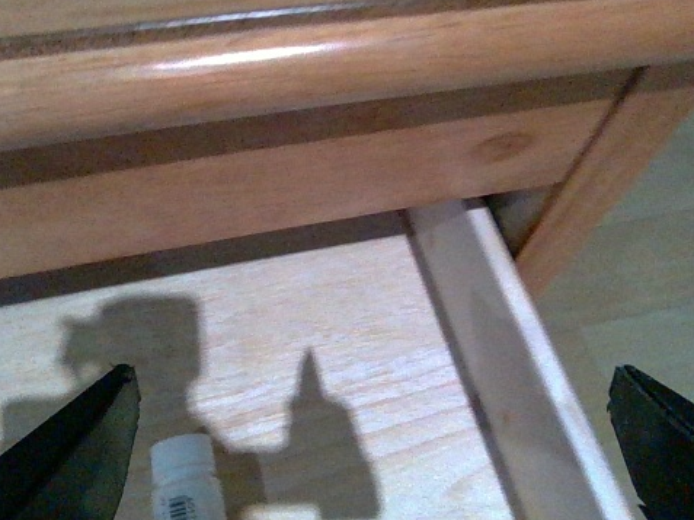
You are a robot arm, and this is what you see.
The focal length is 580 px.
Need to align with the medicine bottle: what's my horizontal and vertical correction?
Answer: Left 62 mm; down 137 mm
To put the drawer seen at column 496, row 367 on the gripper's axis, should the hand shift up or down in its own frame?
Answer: Down
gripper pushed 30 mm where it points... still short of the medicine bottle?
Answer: Yes
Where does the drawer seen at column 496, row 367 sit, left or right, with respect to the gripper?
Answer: Right
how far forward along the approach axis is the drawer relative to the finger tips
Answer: 136 mm
